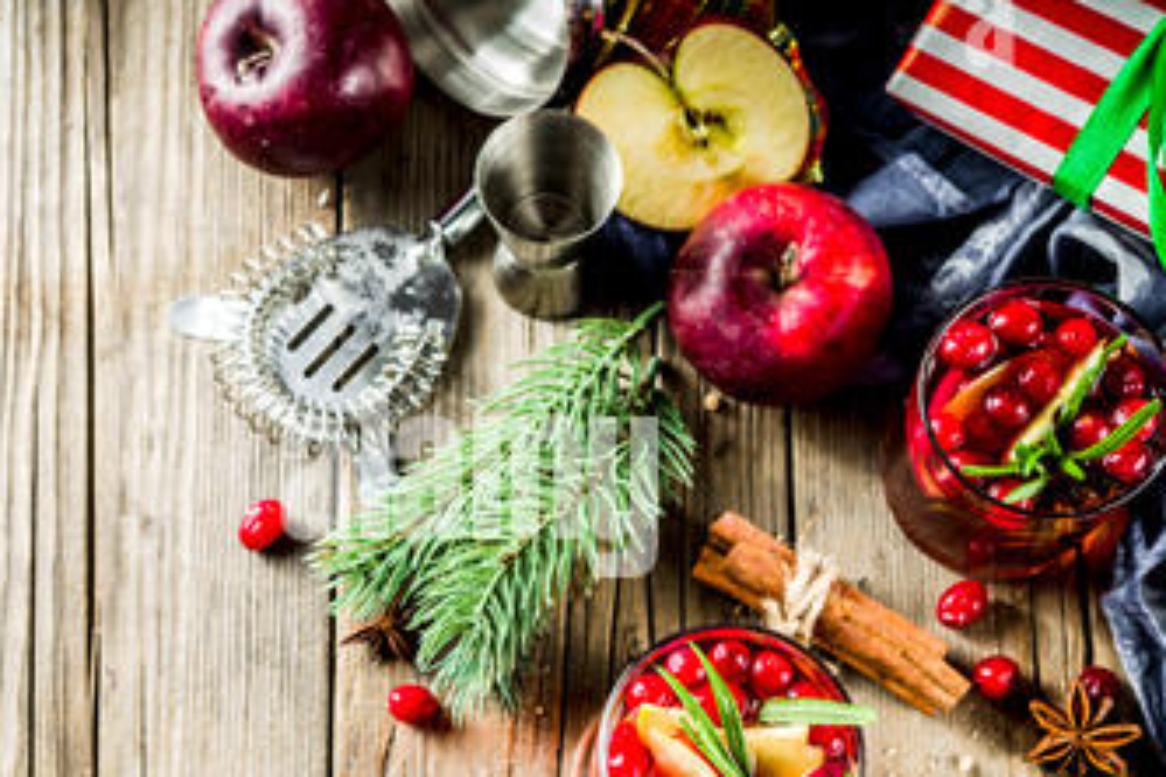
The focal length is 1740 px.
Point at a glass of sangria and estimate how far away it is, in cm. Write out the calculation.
Position in the image: (1031, 432)
Endpoints: (936, 558), (1125, 309)
Span in the image = sqrt((1125 - 936)**2 + (558 - 309)**2) = 313 px
Real span ~ 9.7 cm
Distance from the camera = focal length * real span / span in the image = 1740 * 9.7 / 313 = 53.9 cm
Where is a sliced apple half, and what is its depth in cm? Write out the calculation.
Position in the image: (702, 124)
Endpoints: (618, 152), (803, 89)
Span in the image = sqrt((803 - 618)**2 + (152 - 89)**2) = 195 px
Real span ~ 6.4 cm
Distance from the camera = focal length * real span / span in the image = 1740 * 6.4 / 195 = 57.1 cm
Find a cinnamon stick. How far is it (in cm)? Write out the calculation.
Position in the image: (838, 617)
Endpoints: (709, 540), (964, 694)
Span in the image = sqrt((964 - 709)**2 + (694 - 540)**2) = 298 px
Real span ~ 10.1 cm
Distance from the camera = focal length * real span / span in the image = 1740 * 10.1 / 298 = 59.0 cm
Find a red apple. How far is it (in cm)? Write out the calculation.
Position in the image: (779, 295)
Endpoints: (712, 383), (849, 208)
Span in the image = sqrt((849 - 712)**2 + (383 - 208)**2) = 222 px
Real span ~ 7.1 cm
Distance from the camera = focal length * real span / span in the image = 1740 * 7.1 / 222 = 55.6 cm
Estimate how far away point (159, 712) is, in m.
0.60
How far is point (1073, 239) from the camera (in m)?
0.59
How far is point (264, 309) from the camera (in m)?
0.61
